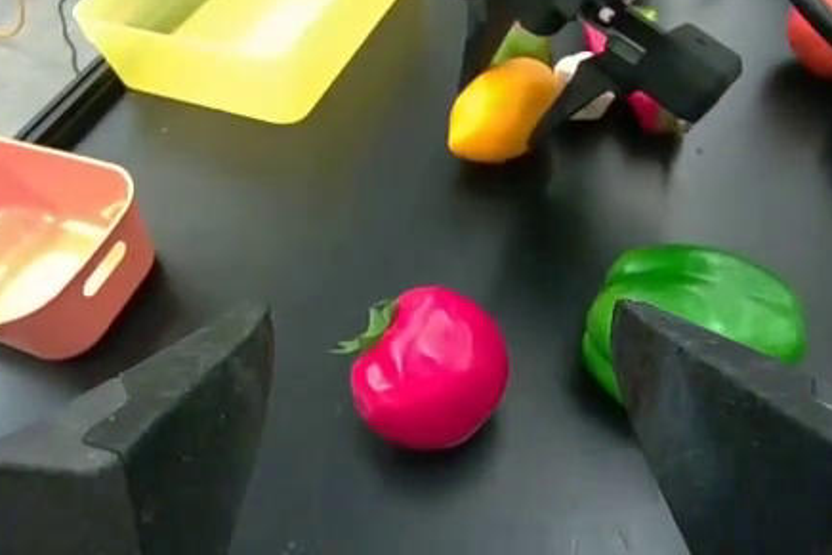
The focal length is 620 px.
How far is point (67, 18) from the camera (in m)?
2.232
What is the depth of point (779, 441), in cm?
6.5
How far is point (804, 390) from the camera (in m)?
0.070
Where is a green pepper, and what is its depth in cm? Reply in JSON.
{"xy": [708, 287], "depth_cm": 24.8}
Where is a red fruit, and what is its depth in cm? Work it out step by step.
Position in the image: (432, 365)
Edges: (373, 430), (478, 307)
Span in the image = √((478 - 373)² + (430 - 307)²) = 162 px
Physical span ≈ 6.7 cm
Distance from the camera = focal length · physical span / span in the image = 620 · 6.7 / 162 = 25.6 cm
